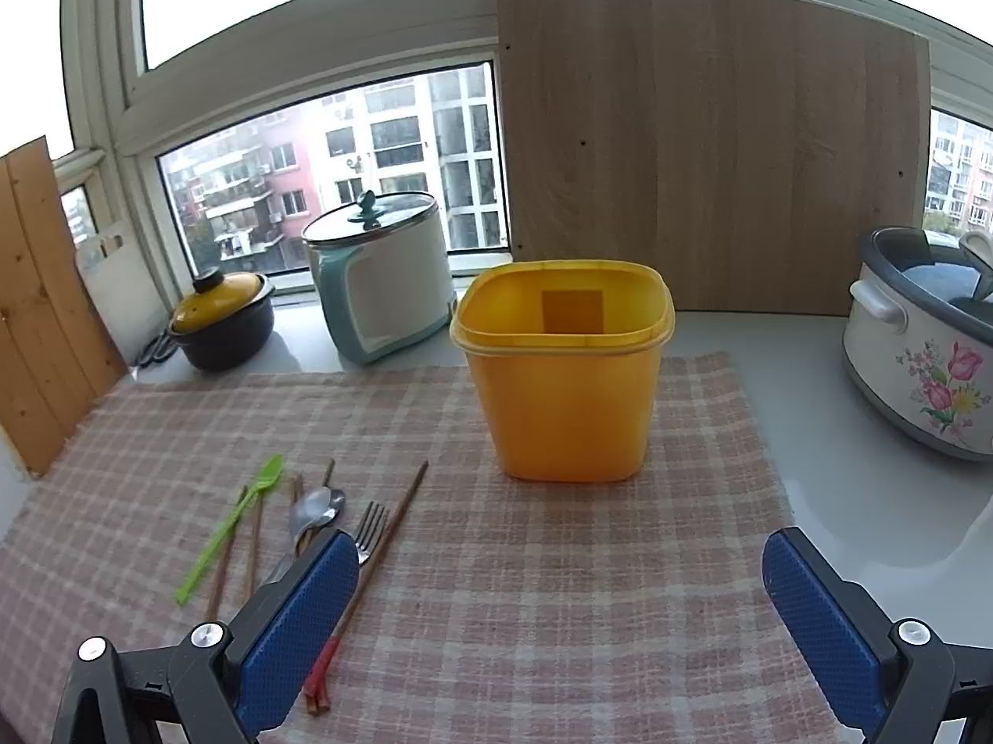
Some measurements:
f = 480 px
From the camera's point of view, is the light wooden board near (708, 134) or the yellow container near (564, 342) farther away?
Probably the light wooden board.

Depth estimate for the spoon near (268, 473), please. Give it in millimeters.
Looks like 382 mm.

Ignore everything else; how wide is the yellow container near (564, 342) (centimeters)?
About 11.9 cm across.

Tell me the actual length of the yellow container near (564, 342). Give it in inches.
Around 6.7 in long.

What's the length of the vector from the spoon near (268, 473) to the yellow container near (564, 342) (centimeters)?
Straight line: 30.9 cm.

